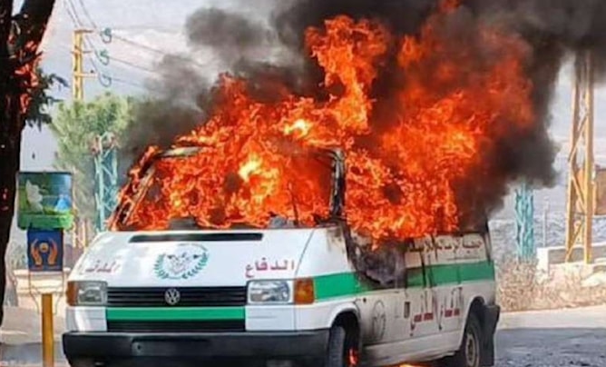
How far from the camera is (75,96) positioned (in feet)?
148

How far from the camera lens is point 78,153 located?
52550mm

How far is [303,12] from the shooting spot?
40.3 feet

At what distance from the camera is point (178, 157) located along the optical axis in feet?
35.5

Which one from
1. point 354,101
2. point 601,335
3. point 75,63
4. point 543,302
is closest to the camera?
point 354,101

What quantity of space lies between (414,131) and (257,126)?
1.35 metres

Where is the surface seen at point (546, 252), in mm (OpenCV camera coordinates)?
(5565, 1585, 30270)

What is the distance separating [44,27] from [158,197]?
228 cm

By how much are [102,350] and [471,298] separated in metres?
3.82

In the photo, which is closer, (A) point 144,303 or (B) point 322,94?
(A) point 144,303

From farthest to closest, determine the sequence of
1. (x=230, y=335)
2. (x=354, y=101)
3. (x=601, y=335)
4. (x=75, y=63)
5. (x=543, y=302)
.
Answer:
(x=75, y=63) → (x=543, y=302) → (x=601, y=335) → (x=354, y=101) → (x=230, y=335)

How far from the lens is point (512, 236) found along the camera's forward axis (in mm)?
33948

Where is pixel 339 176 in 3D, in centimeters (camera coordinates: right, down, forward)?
(28, -5, 1014)

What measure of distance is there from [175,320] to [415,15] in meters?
4.03

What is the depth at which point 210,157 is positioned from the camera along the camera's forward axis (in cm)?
1057

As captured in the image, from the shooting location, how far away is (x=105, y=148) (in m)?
27.1

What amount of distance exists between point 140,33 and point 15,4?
44.5 m

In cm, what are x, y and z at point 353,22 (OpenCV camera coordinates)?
(44, -142, 1174)

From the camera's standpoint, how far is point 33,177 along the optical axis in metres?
12.1

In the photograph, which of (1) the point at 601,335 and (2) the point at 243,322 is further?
(1) the point at 601,335

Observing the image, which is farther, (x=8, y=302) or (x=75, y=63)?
(x=75, y=63)

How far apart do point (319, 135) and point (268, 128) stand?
1.36 feet

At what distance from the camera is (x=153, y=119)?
39.4 feet
